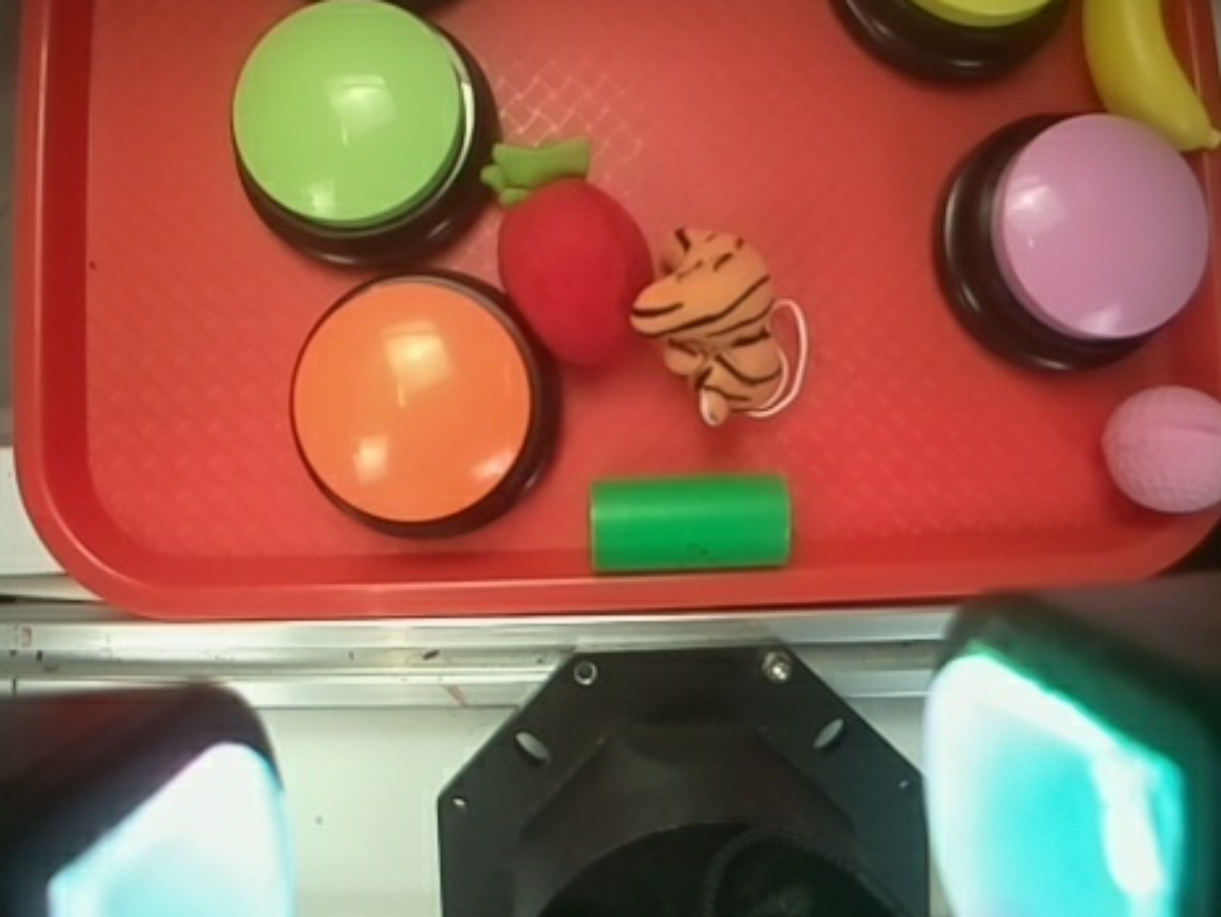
How wide is the strawberry at x=569, y=260, so I know how far to open the claw? Reply in plain English.
A gripper closing on the strawberry at x=569, y=260 needs an opening of about 4.6 cm.
What's the camera depth reading for the banana at x=1148, y=24? Reply in plain English.
The estimated depth of the banana at x=1148, y=24 from the camera is 28.0 cm.
Camera distance of the strawberry at x=569, y=260? Reply in plain English.
The depth of the strawberry at x=569, y=260 is 26.4 cm.
Tell me the distance between the pink ball at x=1175, y=451 and the green cylinder at x=693, y=525. Reply in plain English.
The pink ball at x=1175, y=451 and the green cylinder at x=693, y=525 are 15.8 cm apart.
Guess the length of the strawberry at x=569, y=260. Reply in plain English.
From one end to the other, the strawberry at x=569, y=260 is roughly 7.2 cm.
